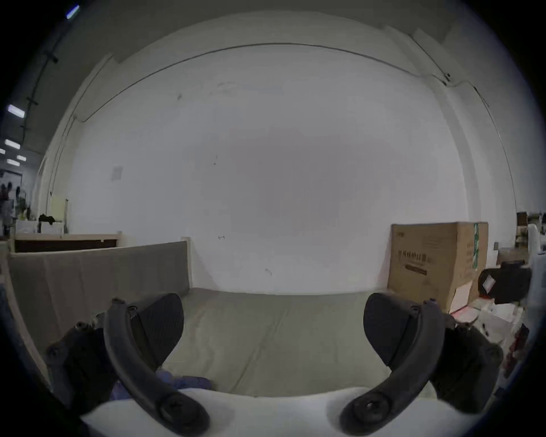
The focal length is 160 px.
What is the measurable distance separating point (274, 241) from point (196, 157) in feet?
2.91

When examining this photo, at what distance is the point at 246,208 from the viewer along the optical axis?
42.74 inches

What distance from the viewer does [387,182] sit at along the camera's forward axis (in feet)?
3.38

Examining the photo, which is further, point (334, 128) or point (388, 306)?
point (334, 128)

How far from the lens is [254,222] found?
107.7 centimetres

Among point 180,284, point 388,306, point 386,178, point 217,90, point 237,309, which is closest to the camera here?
point 388,306

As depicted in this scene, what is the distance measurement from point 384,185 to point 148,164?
2042 mm

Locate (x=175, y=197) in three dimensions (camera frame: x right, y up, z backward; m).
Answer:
(-0.774, 0.170, -1.123)

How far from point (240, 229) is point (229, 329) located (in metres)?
0.65

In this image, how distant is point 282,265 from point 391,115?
1.66 meters

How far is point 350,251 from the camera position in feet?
3.37

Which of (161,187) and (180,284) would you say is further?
(161,187)

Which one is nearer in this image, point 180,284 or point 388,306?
point 388,306

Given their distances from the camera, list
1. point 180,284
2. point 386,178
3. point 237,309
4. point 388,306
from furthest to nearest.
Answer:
point 386,178, point 180,284, point 237,309, point 388,306

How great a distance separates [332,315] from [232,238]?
783 millimetres

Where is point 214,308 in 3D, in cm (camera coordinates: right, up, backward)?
(-33.1, -49.8, -78.1)

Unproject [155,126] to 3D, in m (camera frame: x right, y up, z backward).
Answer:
(-1.213, 0.956, -1.191)

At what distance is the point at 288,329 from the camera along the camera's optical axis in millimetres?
611

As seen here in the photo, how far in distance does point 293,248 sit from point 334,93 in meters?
1.39

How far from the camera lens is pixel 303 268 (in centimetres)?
104.0

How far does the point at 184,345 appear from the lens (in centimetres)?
42.4

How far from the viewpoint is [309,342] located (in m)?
0.51

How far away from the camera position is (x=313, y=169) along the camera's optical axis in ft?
3.52
